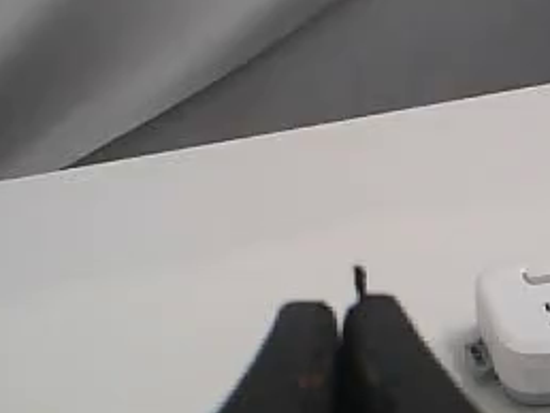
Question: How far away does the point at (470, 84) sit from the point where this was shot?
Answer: Its depth is about 1038 mm.

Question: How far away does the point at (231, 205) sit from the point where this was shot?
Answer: Its depth is about 622 mm.

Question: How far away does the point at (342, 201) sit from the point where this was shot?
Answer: Its depth is about 604 mm.

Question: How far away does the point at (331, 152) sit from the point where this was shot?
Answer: Its depth is about 667 mm.

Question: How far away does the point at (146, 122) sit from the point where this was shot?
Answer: Its depth is about 982 mm.

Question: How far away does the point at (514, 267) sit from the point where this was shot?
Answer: Its depth is about 443 mm.

